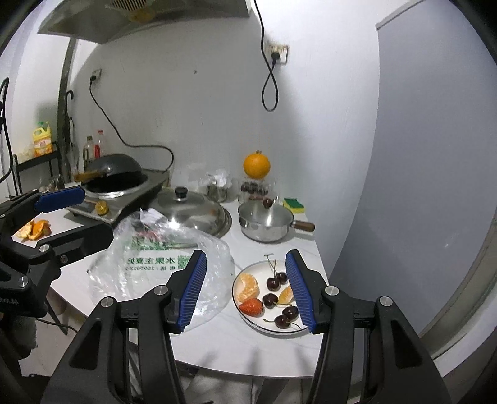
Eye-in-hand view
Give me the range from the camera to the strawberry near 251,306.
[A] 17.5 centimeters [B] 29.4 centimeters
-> B
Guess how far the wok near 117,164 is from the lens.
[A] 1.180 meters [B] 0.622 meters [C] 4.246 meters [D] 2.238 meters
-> B
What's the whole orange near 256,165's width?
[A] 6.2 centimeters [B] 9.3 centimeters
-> B
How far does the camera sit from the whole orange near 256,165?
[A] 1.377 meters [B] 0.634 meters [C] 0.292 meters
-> B
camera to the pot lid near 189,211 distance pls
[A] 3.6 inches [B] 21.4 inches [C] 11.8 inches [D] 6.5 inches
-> B
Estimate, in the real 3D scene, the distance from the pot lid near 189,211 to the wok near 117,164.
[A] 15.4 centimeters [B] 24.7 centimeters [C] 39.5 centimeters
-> C
